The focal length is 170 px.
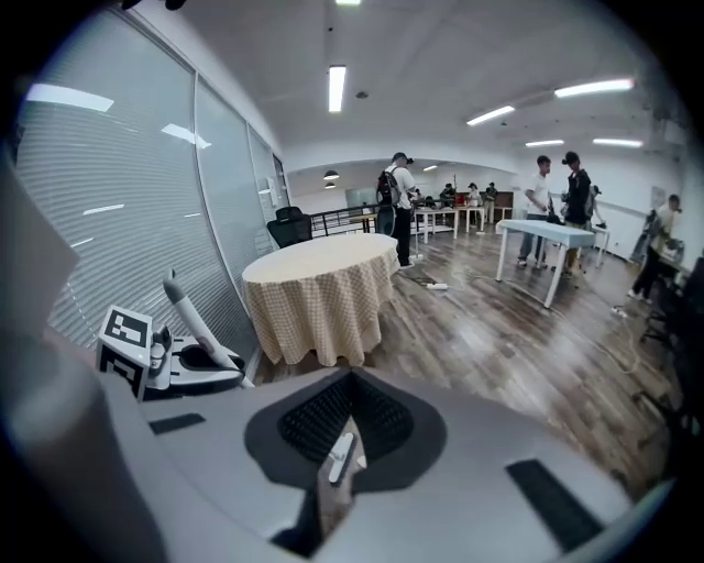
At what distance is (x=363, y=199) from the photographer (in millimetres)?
5348

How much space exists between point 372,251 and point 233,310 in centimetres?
106.2

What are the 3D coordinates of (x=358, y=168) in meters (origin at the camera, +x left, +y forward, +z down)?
(-0.154, 4.584, -3.709)

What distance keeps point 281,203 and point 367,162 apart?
240.0cm

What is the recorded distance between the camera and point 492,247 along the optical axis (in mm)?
2765

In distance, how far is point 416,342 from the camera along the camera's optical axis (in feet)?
3.83

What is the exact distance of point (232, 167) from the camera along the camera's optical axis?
1131 millimetres

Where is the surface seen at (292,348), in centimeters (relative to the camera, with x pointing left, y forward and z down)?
(31.0, 78.4, 31.5)

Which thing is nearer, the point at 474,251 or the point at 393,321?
the point at 393,321

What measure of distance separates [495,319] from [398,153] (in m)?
2.19

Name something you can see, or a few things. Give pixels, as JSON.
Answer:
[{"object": "handle", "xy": [194, 312]}]

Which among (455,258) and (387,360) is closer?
(387,360)

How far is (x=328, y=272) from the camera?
657mm

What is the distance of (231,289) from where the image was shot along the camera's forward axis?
3.529 feet

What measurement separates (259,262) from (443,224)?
17.730 feet

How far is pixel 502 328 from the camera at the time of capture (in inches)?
41.73

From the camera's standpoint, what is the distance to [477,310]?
1323mm

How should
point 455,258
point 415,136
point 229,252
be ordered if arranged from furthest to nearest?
point 415,136
point 455,258
point 229,252
